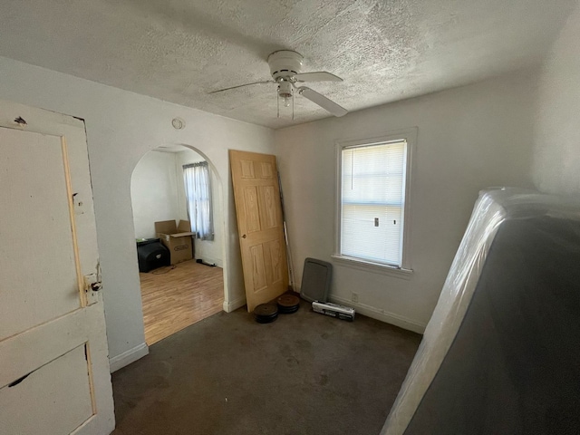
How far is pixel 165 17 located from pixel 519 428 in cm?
186

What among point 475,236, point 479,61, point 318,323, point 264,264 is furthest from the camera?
point 264,264

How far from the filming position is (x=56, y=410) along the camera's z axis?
4.27 feet

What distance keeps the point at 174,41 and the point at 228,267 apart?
2379 mm

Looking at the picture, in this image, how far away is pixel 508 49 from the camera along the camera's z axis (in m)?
1.51

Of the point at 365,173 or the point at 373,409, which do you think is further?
the point at 365,173

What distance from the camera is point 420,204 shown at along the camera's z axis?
2379mm

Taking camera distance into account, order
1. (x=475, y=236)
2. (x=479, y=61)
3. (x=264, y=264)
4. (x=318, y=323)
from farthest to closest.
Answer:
1. (x=264, y=264)
2. (x=318, y=323)
3. (x=479, y=61)
4. (x=475, y=236)

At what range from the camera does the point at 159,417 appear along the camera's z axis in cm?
164

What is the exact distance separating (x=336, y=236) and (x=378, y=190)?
77 centimetres

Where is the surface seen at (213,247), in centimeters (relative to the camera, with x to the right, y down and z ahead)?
(-164, 65, 498)

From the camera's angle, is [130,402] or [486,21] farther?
[130,402]

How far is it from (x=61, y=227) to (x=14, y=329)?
522mm

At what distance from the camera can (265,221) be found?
128 inches

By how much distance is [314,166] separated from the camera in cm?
311

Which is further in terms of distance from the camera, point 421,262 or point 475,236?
point 421,262

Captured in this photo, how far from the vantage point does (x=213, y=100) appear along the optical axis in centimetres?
230

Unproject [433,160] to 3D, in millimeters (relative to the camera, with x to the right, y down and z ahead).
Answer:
(1403, -553, 2271)

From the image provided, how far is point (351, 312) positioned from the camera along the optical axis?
2768 millimetres

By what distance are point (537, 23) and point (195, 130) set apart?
2717 millimetres

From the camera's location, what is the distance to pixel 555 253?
359 mm

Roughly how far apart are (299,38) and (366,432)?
249cm

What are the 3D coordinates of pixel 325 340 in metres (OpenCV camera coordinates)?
(0.38, 1.29, 2.44)
